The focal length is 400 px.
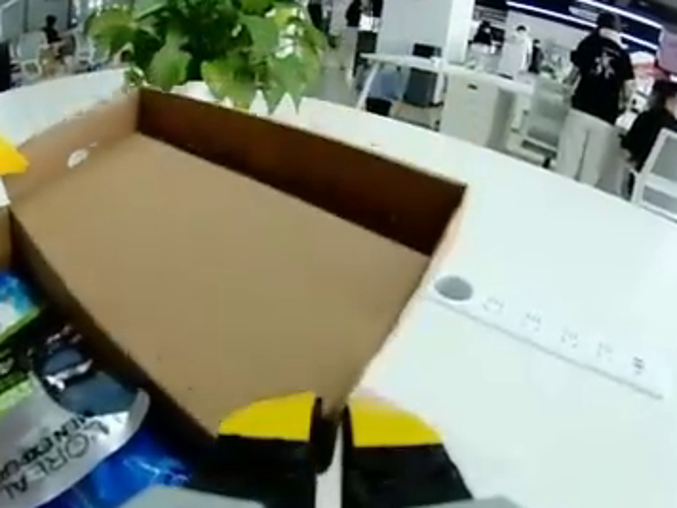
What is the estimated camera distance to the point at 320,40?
0.538 metres

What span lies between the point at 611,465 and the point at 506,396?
10.5cm

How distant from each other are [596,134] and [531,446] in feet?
8.324

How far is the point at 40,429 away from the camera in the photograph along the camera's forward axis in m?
0.131

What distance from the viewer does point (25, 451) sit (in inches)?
4.65

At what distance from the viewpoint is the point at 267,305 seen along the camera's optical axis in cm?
17.8

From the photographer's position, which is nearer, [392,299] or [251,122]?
[392,299]

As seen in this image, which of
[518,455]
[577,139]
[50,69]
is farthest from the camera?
[50,69]

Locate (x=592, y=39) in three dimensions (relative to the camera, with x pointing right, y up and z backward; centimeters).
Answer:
(164.3, 130.9, -190.0)

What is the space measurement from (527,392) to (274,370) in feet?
0.725

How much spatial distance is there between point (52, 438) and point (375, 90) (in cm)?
437.3

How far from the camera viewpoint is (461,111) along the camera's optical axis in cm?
281.3

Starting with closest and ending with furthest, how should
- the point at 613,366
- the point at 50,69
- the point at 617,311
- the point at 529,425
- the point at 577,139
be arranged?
the point at 529,425 < the point at 613,366 < the point at 617,311 < the point at 577,139 < the point at 50,69

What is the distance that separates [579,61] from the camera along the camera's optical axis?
79.06 inches

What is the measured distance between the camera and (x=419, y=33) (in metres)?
4.744

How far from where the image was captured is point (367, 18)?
5209 millimetres

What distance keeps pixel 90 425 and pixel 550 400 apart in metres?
0.304

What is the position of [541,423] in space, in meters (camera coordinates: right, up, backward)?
(0.148, -0.129, -0.251)

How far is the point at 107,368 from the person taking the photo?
17.5cm

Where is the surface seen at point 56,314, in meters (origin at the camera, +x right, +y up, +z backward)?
(-0.188, -0.046, -0.219)

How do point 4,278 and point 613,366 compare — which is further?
point 613,366

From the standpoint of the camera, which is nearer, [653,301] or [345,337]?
[345,337]

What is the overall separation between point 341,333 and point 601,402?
25.5cm
